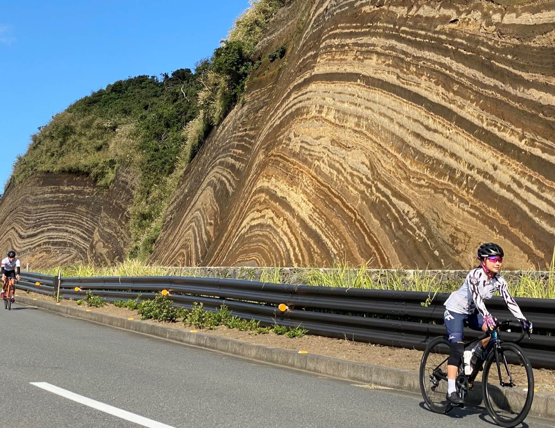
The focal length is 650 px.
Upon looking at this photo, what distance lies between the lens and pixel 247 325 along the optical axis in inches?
429

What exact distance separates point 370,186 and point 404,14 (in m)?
4.76

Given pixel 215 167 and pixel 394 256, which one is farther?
pixel 215 167

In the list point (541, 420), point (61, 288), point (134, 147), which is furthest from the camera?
point (134, 147)

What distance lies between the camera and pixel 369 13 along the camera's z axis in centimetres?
1694

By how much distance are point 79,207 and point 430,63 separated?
3453cm

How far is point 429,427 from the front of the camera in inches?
219

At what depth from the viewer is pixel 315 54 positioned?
61.0 feet

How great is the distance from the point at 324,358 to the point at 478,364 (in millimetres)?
2726

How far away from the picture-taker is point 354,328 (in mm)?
9094

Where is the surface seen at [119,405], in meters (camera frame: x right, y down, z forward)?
(-1.42, 1.72, 5.84)

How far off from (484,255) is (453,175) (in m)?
7.42

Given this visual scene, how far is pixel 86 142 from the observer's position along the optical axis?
49.8 m

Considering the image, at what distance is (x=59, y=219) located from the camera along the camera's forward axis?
1770 inches

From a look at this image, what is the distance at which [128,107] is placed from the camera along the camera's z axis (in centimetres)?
5572

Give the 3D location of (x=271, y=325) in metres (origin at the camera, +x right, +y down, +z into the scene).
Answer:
(-0.10, 1.80, 10.53)

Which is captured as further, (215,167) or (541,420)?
(215,167)

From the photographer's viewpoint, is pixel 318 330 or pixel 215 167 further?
pixel 215 167

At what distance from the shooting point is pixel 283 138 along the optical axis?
1756 centimetres

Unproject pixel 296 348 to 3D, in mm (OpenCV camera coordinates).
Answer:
(282, 1957, 9453)

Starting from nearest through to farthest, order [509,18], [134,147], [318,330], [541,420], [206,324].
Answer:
1. [541,420]
2. [318,330]
3. [206,324]
4. [509,18]
5. [134,147]

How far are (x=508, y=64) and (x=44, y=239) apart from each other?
124 feet

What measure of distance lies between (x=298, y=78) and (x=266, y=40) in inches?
354
